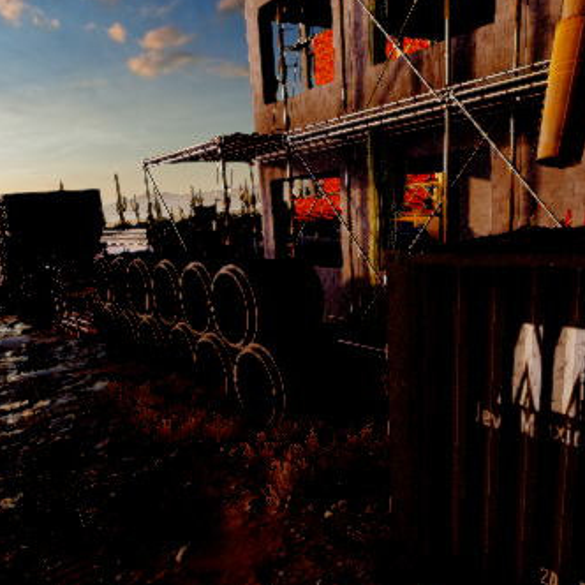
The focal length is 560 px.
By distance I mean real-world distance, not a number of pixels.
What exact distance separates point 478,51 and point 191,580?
9.18 meters

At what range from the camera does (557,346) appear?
11.6 ft

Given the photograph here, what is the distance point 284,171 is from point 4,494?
10.5 metres

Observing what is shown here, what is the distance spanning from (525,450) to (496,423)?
26cm

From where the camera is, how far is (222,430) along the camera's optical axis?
744 cm

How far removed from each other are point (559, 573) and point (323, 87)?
11.6 metres

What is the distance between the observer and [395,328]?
4.33 metres

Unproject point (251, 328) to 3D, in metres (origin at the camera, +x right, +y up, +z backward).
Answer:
(-0.59, -0.55, -7.86)

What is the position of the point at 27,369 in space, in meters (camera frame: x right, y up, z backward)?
(-6.03, -1.79, -12.51)

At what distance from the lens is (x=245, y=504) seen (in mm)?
5726

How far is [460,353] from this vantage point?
3972 mm

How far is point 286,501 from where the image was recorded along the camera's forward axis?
5654 mm

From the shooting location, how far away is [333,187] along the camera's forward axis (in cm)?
4807

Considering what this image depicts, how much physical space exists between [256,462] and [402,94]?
787 cm

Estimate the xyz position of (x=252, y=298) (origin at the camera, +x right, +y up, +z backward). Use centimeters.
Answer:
(-55, -13, -780)

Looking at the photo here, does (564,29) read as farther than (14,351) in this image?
No

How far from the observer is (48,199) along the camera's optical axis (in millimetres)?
37604

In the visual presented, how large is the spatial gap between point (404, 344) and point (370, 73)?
908 centimetres

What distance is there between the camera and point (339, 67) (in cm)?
1279
